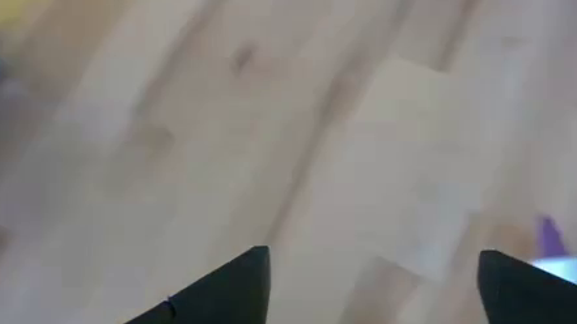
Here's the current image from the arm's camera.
the spot at pixel <521, 231>/the spot at pixel <446, 71> closer to camera:
the spot at pixel <521, 231>
distance camera to the spot at pixel <8, 264>:
0.260 metres
depth to the spot at pixel <178, 46>:
0.300 metres
the spot at pixel <513, 69> z distance from camera:
0.265 metres
